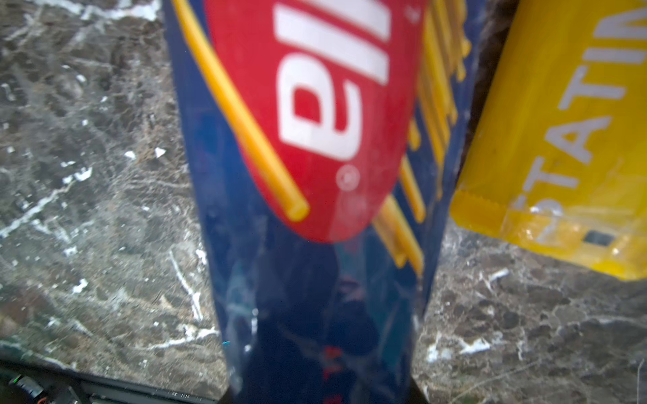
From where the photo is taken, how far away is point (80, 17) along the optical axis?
144 mm

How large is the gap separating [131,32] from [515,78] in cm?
20.7

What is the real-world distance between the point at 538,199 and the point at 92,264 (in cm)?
35.0

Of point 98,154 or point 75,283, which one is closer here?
point 98,154

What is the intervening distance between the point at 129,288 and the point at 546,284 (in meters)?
0.337

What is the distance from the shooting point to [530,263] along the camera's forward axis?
13.0cm

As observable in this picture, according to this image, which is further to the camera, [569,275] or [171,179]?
[171,179]

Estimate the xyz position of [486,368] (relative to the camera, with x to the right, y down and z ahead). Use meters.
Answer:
(0.117, 0.105, 0.160)

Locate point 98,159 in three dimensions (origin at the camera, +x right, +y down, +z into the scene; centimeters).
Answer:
(-17.7, -3.7, 18.0)

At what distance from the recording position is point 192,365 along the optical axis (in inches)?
9.63

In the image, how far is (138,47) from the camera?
0.142m

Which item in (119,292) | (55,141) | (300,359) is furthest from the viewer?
(119,292)

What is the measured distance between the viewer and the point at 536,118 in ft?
0.290

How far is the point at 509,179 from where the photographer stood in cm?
9.6

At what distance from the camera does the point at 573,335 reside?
0.138 metres

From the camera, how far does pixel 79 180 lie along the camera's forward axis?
0.631ft

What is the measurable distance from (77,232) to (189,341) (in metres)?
0.145
